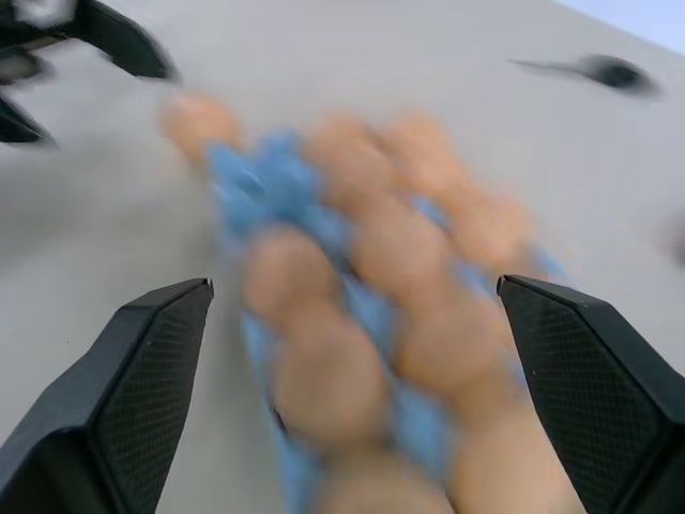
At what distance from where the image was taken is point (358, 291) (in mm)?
177

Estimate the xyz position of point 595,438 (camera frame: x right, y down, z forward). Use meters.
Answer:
(0.041, 0.029, 0.066)

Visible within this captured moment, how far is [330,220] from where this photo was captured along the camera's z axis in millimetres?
203

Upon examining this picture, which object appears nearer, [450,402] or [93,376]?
[93,376]

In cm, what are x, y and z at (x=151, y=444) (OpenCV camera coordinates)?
(-3.0, 3.1, 6.8)

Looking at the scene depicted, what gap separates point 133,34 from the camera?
235mm

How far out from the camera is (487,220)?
0.20 meters

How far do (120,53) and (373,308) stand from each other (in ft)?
0.68

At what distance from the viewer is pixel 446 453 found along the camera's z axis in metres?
0.13

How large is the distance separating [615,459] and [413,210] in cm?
14.3

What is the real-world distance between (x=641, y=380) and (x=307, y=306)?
116 mm

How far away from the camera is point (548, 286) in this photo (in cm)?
9.1

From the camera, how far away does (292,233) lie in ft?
0.63

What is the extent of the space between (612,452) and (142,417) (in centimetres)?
7.2

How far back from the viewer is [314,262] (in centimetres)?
17.8

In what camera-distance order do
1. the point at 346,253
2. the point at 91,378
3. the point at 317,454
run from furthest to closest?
1. the point at 346,253
2. the point at 317,454
3. the point at 91,378

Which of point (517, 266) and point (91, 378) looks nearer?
point (91, 378)

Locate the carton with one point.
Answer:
(368, 316)
